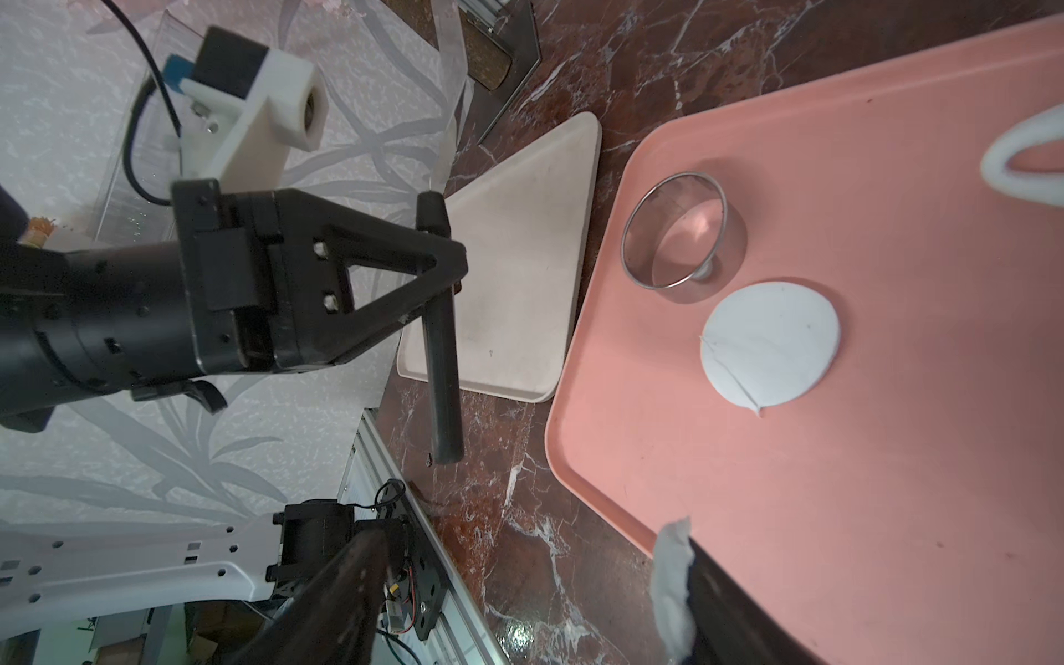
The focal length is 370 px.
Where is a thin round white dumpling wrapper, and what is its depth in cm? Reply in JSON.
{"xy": [768, 345], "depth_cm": 20.2}
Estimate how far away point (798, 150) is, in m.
0.22
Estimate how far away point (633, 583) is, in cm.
24.1
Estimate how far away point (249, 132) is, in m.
0.17
